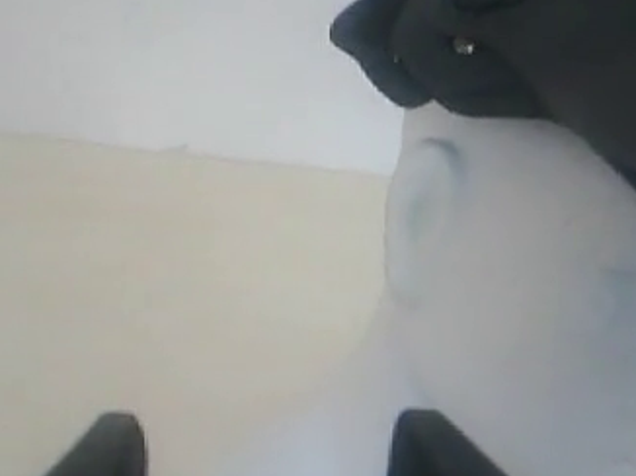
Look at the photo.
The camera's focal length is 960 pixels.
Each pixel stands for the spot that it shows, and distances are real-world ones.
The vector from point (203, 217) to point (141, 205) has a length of 5.2 cm.
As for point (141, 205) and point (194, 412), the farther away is point (141, 205).
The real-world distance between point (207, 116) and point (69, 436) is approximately 37.2 cm.
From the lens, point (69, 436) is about 52.5 cm away.
